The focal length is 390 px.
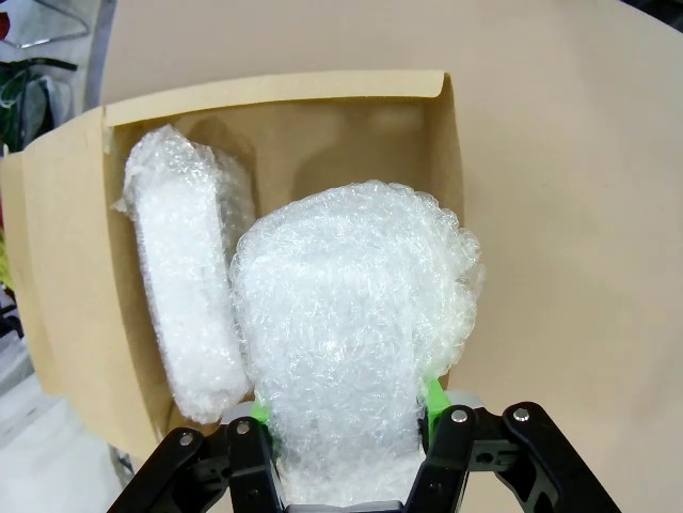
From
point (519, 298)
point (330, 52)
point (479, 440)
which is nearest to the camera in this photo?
point (479, 440)

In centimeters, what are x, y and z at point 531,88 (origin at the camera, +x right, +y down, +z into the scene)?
(13.3, -12.4, 23.5)

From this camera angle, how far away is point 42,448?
96.9 cm

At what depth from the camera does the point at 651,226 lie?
24.9cm

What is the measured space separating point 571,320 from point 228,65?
1.072 feet

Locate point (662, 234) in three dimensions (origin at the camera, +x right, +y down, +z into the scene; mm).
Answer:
(269, -24, 250)

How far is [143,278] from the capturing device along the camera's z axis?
0.202m

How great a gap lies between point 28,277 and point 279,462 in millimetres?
306

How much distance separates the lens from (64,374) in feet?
0.837

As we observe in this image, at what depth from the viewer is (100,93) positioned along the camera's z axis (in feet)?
0.834

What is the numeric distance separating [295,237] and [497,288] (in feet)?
0.692

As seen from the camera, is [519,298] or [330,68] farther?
[519,298]

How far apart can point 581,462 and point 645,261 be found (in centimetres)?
26.8

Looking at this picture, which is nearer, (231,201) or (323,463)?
(323,463)

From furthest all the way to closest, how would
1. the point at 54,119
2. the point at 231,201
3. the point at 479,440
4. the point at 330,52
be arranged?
the point at 54,119, the point at 330,52, the point at 231,201, the point at 479,440

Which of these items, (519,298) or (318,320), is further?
(519,298)

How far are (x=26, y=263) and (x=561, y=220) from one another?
445mm

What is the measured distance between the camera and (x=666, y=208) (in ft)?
0.801

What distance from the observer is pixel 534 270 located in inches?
10.52

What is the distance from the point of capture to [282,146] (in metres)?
0.256

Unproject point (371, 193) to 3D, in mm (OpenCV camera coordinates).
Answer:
(8, -21, 117)

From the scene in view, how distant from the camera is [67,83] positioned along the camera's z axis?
3.566 ft

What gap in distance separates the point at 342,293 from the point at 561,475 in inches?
2.94
